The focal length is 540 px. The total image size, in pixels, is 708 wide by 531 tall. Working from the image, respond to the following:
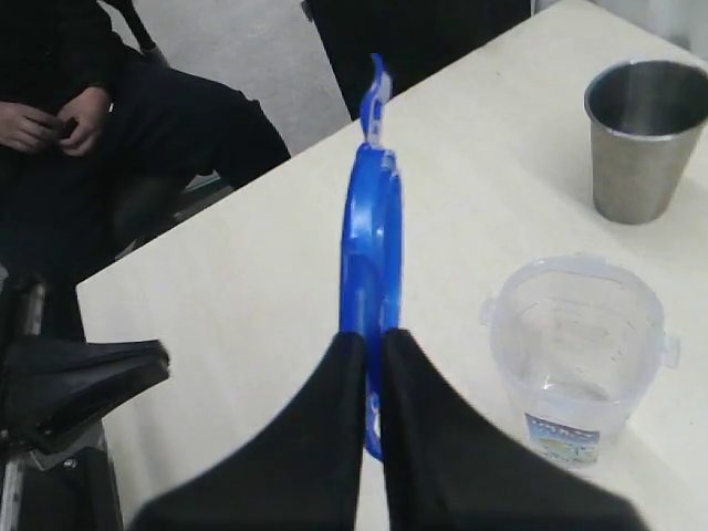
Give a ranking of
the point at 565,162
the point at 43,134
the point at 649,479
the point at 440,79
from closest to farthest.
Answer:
the point at 649,479
the point at 565,162
the point at 440,79
the point at 43,134

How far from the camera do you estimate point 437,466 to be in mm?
65

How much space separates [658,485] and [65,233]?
1083 mm

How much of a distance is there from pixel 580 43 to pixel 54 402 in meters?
0.646

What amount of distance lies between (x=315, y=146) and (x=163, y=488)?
40.5 cm

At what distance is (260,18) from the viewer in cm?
237.6

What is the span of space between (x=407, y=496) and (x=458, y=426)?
12 mm

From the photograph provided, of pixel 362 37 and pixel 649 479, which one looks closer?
pixel 649 479

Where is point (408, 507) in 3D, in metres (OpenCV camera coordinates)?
(0.007, 0.033, 0.069)

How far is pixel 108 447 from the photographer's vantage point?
49.9cm

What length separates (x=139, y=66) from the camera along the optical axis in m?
1.140

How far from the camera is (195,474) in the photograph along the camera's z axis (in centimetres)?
46.2

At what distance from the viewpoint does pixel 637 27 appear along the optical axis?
25.33 inches

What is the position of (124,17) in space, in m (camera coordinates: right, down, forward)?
(-0.541, -0.538, 1.302)

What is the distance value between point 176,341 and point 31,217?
695 mm

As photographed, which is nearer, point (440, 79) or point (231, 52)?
point (440, 79)

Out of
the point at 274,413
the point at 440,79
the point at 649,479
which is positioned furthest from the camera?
the point at 440,79

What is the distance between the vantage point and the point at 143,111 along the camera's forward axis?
1104 millimetres

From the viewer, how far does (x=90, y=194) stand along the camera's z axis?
1.127 m

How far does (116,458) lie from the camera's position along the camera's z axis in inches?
19.30

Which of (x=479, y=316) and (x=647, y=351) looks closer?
(x=647, y=351)

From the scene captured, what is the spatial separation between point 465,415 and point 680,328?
42.4 centimetres

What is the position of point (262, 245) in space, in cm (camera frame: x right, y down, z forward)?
(-10.0, 0.1, 59.9)
